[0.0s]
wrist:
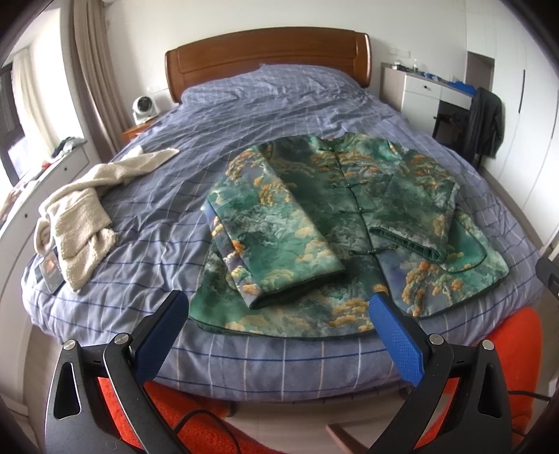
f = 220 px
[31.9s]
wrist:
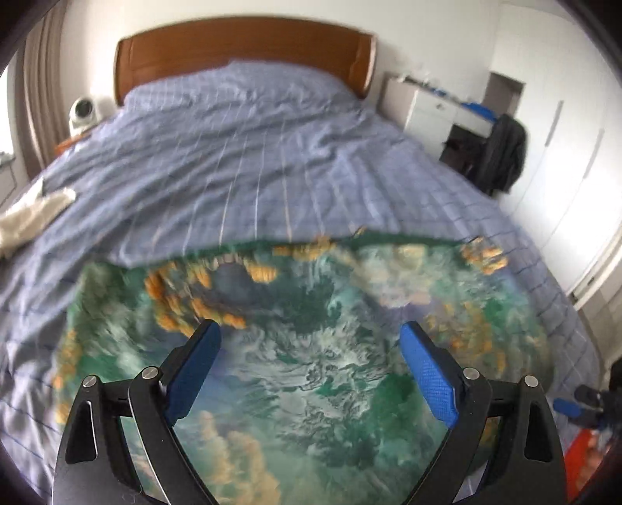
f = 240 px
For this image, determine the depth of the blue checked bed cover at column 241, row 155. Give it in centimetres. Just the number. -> 49.9
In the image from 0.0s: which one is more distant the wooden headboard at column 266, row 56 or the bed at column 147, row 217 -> wooden headboard
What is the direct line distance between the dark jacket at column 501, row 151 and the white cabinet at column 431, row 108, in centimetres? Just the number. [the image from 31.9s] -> 66.2
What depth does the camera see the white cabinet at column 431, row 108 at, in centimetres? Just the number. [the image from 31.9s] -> 127.2
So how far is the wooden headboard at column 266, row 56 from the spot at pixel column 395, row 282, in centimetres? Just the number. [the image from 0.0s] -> 193.6
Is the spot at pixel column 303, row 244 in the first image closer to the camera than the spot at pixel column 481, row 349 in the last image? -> no
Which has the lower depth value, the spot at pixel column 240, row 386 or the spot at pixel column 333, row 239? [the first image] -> spot at pixel column 240, row 386
